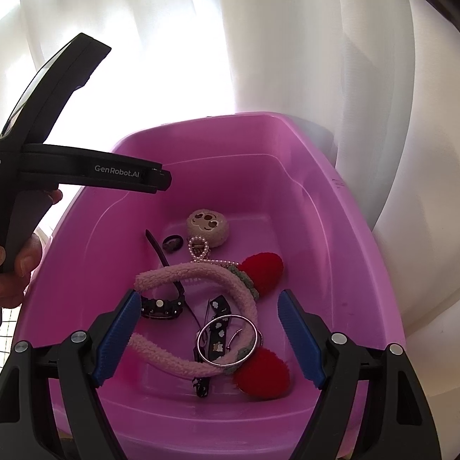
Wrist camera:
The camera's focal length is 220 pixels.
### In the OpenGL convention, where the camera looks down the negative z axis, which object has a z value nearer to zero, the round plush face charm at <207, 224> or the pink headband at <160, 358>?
the pink headband

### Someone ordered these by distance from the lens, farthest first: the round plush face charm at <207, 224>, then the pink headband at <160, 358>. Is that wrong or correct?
correct

